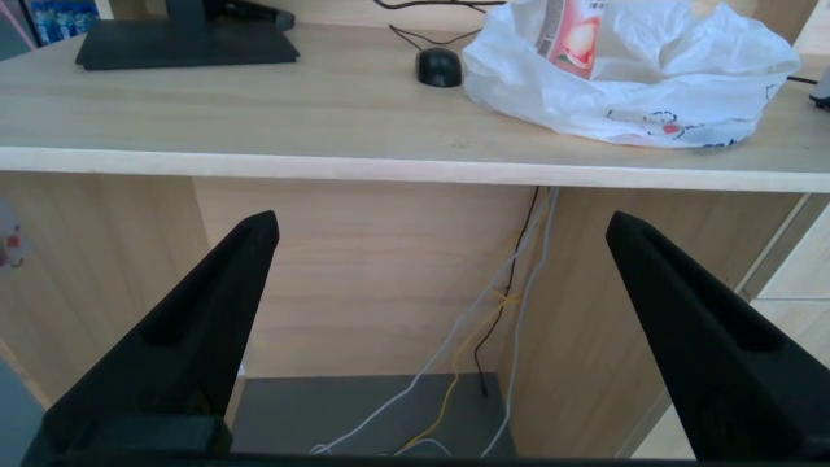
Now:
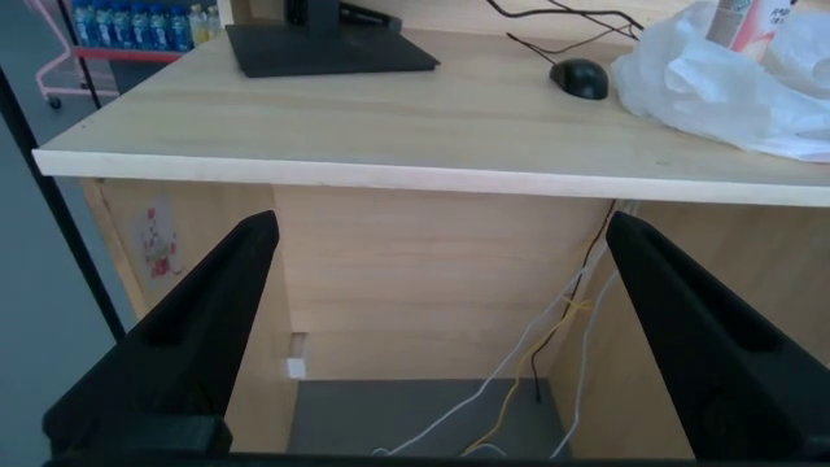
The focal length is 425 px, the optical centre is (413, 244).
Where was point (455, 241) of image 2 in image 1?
[380, 236]
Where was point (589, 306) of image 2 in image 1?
[521, 300]
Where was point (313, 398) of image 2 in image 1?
[255, 397]
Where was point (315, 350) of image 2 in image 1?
[254, 349]
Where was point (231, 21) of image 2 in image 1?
[110, 16]
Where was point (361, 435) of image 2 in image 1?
[300, 430]
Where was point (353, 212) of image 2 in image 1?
[272, 207]
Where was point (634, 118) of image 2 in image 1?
[470, 104]
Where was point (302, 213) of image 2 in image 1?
[222, 209]
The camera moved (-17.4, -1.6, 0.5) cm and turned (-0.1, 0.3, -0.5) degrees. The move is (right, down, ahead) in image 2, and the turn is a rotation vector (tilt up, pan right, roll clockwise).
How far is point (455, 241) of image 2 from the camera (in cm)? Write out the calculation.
Same point in image 1: (380, 236)
Lens distortion: small
Without the rotation = (380, 236) rotated by (0.1, -0.3, 0.5) degrees = (378, 235)
Parallax in x = 378 - 455 = -77 px
Pixels from centre = 378 - 413 = -35 px
Depth = (focal length × move right - pixels from centre × move ahead) / parallax = (425 × (-17.4) - (-35) × 0.5) / (-77) = (-7395 - (-17.5)) / (-77) = -7377.5 / (-77) = 95.8 cm
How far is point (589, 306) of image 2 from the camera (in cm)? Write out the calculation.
Same point in image 1: (521, 300)
Lens distortion: small
Without the rotation = (521, 300) rotated by (0.1, -0.3, 0.5) degrees = (518, 300)
Parallax in x = 518 - 589 = -71 px
Pixels from centre = 518 - 413 = 105 px
Depth = (focal length × move right - pixels from centre × move ahead) / parallax = (425 × (-17.4) - 105 × 0.5) / (-71) = (-7395 - 52.5) / (-71) = -7447.5 / (-71) = 104.9 cm
